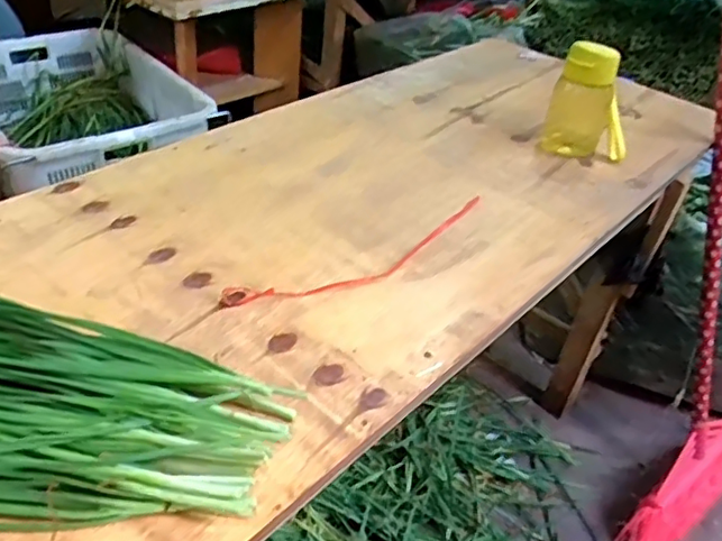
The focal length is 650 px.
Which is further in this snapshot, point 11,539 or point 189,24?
point 189,24

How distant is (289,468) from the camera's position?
0.437 m

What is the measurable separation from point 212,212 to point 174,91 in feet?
3.620

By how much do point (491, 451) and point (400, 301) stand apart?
734mm

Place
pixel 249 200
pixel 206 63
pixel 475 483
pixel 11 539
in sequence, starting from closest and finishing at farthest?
1. pixel 11 539
2. pixel 249 200
3. pixel 475 483
4. pixel 206 63

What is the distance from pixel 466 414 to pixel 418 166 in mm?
607

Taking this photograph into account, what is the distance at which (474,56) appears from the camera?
117.7cm

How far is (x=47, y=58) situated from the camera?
1.924 meters

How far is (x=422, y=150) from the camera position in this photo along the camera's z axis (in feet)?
2.841

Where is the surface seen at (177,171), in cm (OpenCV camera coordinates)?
(-20.8, -11.3, 74.0)

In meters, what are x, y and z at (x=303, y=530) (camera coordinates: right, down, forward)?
(-0.088, 0.399, 1.001)

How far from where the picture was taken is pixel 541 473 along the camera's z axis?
48.38 inches

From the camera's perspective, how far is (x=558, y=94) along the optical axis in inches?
32.97

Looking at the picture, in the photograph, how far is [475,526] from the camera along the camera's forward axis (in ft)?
3.633

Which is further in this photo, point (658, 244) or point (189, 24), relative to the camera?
point (189, 24)

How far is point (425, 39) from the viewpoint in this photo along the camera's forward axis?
6.076 ft

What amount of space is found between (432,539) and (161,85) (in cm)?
130.6

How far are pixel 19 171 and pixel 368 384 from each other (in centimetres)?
112.9

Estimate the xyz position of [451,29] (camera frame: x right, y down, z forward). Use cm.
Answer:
(24.9, -66.0, 179.3)

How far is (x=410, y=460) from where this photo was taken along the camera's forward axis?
112.3cm

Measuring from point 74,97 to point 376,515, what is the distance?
1.511 meters

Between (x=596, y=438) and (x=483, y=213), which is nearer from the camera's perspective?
(x=483, y=213)

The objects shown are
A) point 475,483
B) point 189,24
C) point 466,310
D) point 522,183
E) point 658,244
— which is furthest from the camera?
point 189,24
